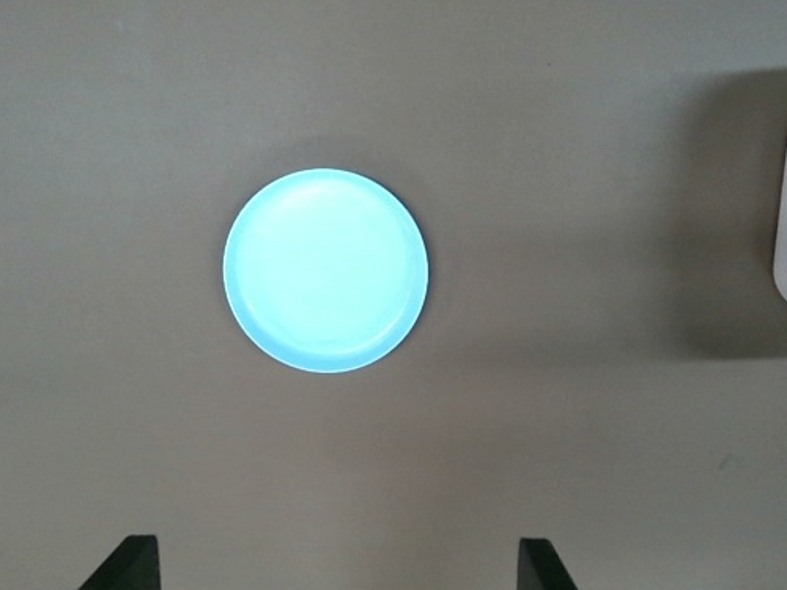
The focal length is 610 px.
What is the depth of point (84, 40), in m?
0.52
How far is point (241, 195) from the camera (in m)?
0.55
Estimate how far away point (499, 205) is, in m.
0.55
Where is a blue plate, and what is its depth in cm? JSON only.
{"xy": [325, 249], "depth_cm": 56.1}
